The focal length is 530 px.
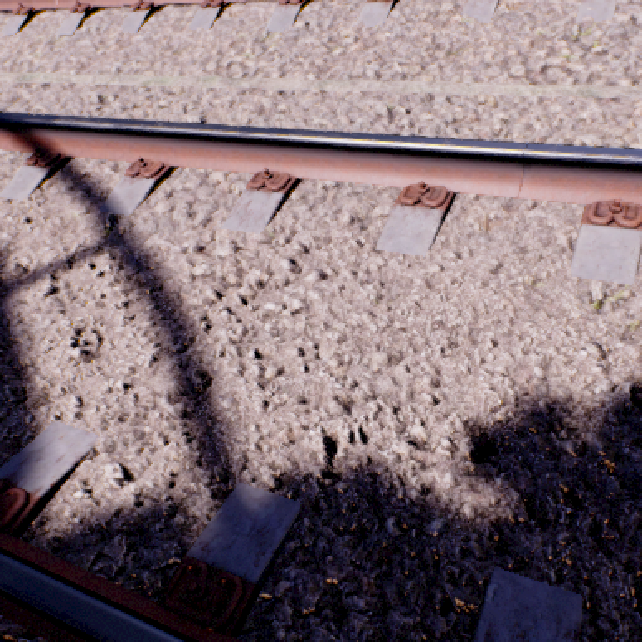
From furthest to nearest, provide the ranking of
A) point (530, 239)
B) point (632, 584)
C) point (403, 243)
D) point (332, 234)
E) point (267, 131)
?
point (267, 131) → point (332, 234) → point (403, 243) → point (530, 239) → point (632, 584)

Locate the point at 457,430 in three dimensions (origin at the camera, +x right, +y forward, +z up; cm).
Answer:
(42, 157, -34)

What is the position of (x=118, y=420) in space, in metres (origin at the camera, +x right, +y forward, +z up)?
(-0.70, 1.91, -0.36)

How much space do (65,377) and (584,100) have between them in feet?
9.75

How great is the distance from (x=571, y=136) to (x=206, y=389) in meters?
2.10

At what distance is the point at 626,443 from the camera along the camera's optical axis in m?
1.41

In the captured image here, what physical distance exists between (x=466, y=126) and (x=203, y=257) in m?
1.55

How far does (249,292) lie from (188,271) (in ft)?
1.19

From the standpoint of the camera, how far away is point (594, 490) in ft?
4.41

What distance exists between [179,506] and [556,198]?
1.84 m

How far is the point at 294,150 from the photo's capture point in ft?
8.83

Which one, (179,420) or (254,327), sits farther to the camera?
(254,327)

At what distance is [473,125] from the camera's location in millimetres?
2892

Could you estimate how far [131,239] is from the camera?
2.72 m

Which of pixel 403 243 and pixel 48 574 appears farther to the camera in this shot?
pixel 403 243

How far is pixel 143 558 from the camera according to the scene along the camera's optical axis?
1503mm

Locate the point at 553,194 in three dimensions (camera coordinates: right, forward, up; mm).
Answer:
(964, 2169, 509)

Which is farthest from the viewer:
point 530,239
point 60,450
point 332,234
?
point 332,234

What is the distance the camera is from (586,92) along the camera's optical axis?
315 centimetres

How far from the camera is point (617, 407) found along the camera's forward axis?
1501mm

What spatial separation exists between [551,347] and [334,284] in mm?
880

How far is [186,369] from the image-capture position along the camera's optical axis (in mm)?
2020

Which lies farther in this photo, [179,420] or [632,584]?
[179,420]
